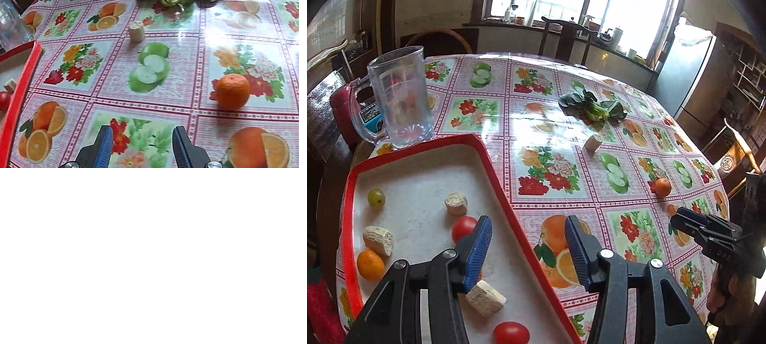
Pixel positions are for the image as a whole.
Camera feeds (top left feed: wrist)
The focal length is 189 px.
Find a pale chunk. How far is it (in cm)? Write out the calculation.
Location: (136, 31)
Edges: (134, 21), (138, 43)
Apparent size = sqrt((138 - 134)**2 + (43 - 21)**2) = 22 px
Actual size ~ 3.3 cm
Distance from the camera = focal length * actual size / apparent size = 189 * 3.3 / 22 = 28.3 cm
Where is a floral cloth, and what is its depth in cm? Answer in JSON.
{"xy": [197, 55], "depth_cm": 23.4}
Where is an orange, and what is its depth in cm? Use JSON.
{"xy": [233, 91], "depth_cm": 15.9}
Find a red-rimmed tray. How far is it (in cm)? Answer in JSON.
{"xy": [26, 82], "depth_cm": 26.8}
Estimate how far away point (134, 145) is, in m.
0.178
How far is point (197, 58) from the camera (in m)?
0.230
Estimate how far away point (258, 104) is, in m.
0.170
